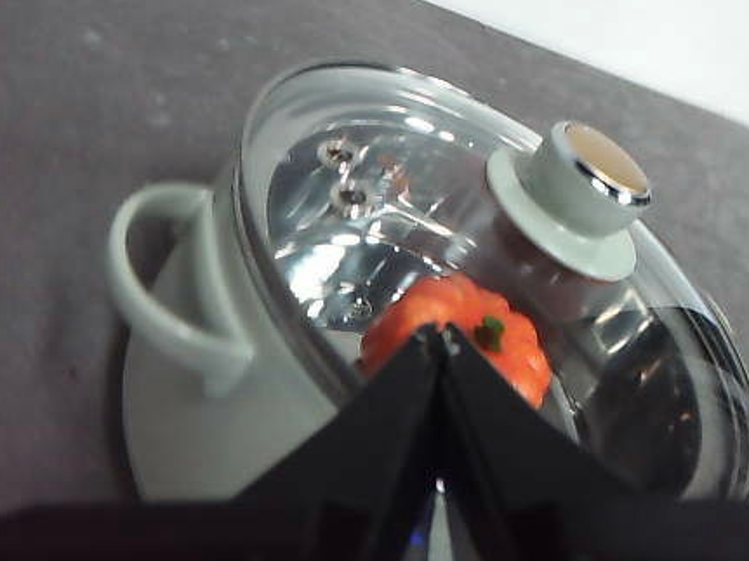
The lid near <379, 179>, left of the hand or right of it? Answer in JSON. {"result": "left"}
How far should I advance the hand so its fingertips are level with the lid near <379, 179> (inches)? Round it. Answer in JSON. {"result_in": 10}
